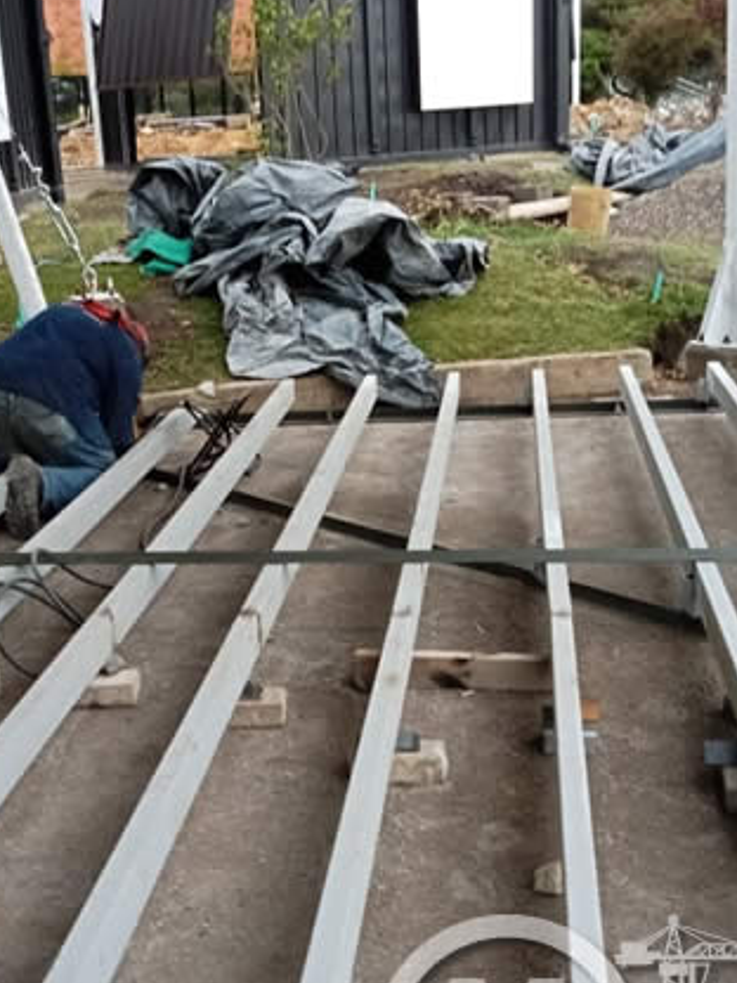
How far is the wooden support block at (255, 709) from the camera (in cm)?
365.2
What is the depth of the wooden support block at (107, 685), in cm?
377.3
